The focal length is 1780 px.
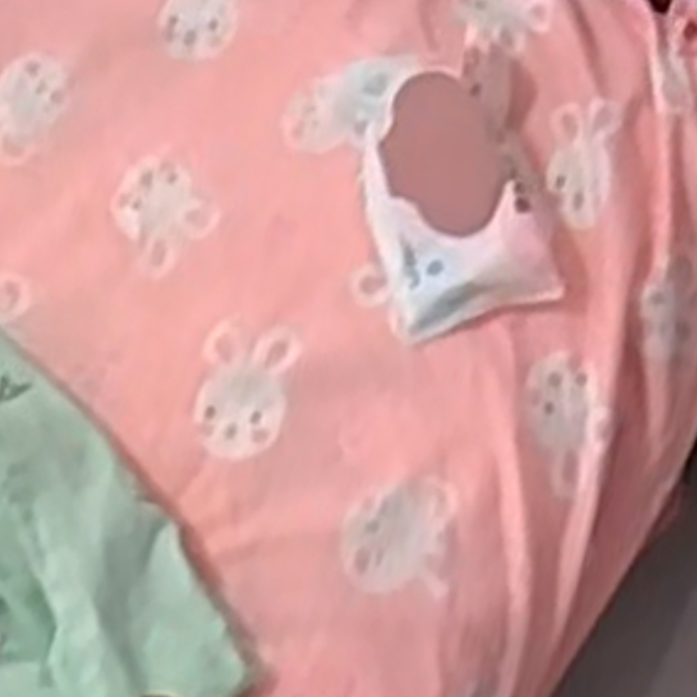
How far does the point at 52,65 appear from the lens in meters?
1.173

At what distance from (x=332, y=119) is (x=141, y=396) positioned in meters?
0.213

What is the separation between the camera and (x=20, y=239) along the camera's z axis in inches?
44.07

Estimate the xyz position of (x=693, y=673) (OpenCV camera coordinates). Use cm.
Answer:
(33.7, 31.6, 176.3)

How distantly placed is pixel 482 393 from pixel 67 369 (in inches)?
9.70

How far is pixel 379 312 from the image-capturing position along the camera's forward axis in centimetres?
107.1

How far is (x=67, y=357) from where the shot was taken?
3.541 feet

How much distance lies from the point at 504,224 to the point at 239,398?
0.609 feet

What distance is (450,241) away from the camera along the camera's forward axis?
3.449 feet

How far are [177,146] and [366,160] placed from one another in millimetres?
139

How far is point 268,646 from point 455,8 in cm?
42.9

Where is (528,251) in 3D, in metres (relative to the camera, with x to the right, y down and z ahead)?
(0.106, -0.057, 1.044)

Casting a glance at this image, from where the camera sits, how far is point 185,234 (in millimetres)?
1109

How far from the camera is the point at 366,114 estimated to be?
3.561 feet

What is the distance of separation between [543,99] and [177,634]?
392 millimetres

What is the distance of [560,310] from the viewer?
1.065 metres

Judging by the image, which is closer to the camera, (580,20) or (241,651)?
(241,651)

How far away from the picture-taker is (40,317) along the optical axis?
1.094m

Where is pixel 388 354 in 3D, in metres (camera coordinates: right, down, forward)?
(0.024, 0.003, 1.065)

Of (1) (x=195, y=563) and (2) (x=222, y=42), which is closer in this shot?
(1) (x=195, y=563)

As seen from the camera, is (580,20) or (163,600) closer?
(163,600)
